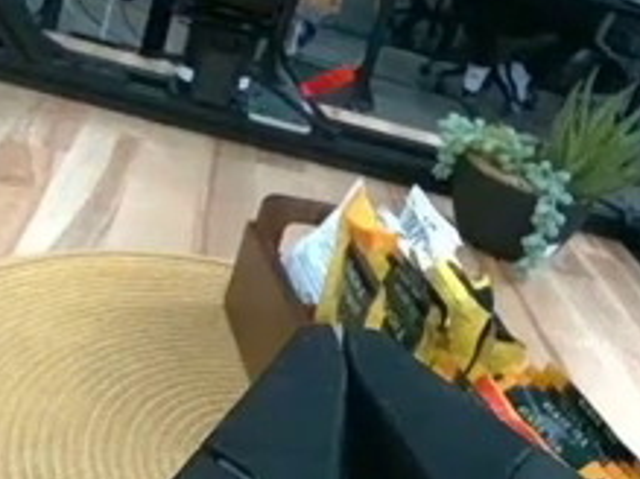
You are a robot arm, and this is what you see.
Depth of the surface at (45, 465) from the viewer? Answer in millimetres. 333 mm
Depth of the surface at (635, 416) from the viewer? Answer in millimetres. 518 mm
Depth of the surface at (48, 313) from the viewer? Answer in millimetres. 428 mm
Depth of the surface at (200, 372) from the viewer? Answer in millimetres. 422 mm
